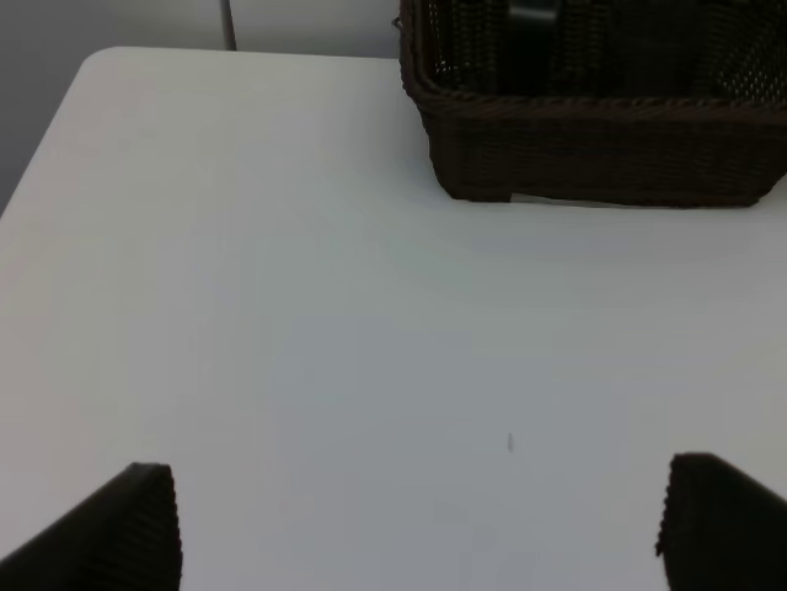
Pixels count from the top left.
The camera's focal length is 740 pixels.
- the deep dark brown basket at (592, 148) horizontal side vs hand: Right.
- TCP to the deep dark brown basket at (592, 148) along tool axis: 382 millimeters.
